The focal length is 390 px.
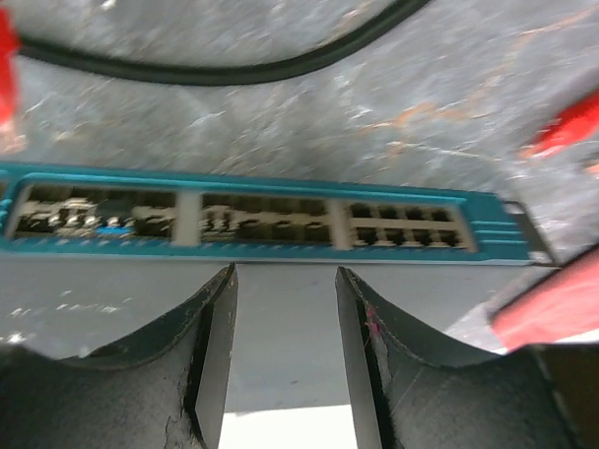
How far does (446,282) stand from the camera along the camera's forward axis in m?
0.192

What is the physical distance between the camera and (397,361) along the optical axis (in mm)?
68

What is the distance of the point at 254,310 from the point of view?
0.639 ft

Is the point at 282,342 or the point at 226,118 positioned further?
the point at 282,342

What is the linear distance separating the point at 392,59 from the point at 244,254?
92 millimetres

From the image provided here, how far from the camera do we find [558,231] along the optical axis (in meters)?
0.254

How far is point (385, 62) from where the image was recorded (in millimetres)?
140

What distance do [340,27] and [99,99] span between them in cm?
8.9

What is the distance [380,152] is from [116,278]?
0.126 m

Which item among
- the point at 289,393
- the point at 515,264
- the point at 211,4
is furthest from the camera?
the point at 289,393

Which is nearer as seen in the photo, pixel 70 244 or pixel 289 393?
pixel 70 244

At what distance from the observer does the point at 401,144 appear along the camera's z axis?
0.570ft

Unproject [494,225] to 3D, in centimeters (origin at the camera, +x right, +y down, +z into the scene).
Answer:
(9.8, 0.1, 19.5)

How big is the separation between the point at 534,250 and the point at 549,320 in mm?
225

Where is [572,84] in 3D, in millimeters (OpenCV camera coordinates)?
(112, -57, 158)

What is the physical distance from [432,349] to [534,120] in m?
0.145

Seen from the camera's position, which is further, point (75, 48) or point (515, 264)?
point (515, 264)

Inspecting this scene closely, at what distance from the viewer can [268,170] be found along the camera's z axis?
0.177 meters

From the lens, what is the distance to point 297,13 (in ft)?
0.399

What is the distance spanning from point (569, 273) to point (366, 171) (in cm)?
20.7

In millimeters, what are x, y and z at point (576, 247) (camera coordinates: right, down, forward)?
(196, 16, 274)

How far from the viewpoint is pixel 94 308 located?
0.175m

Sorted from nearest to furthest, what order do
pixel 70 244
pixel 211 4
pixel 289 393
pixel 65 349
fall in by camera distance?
pixel 211 4, pixel 70 244, pixel 65 349, pixel 289 393
